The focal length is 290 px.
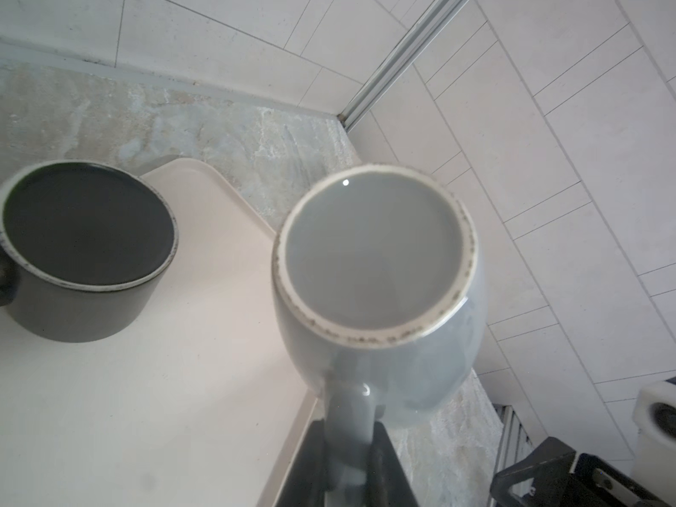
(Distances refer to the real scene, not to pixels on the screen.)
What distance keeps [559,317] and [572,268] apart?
96 mm

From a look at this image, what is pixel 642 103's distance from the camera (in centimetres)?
43.8

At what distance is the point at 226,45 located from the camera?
41.3 cm

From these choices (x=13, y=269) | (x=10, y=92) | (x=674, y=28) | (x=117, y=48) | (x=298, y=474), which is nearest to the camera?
(x=298, y=474)

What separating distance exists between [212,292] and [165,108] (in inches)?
8.81

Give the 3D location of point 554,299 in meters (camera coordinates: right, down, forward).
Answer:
(0.423, 0.086, 0.548)

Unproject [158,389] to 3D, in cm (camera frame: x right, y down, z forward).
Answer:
(-14.3, 10.2, 22.5)

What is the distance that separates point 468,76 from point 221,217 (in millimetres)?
521

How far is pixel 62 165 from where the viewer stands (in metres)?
0.165

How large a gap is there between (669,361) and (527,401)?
0.244 metres

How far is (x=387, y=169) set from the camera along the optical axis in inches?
3.91

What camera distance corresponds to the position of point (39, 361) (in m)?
0.189

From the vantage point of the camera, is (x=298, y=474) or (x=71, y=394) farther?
(x=71, y=394)

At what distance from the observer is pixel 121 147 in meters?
0.298

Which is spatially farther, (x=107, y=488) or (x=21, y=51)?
(x=21, y=51)

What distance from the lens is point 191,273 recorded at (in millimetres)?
284

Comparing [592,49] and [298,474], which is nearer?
[298,474]

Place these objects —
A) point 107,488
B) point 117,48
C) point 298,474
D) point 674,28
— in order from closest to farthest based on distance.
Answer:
point 298,474, point 107,488, point 117,48, point 674,28

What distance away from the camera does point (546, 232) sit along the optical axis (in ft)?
1.756

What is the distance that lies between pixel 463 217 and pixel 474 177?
1.867 ft

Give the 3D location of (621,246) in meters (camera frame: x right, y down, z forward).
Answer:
(0.480, -0.010, 0.478)

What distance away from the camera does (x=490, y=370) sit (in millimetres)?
646

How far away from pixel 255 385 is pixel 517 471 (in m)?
0.229
